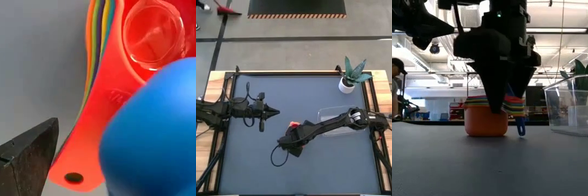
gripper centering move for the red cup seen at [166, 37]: Right by 3.6 centimeters and up by 5.2 centimeters
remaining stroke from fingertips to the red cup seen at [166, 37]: 3.4 centimeters
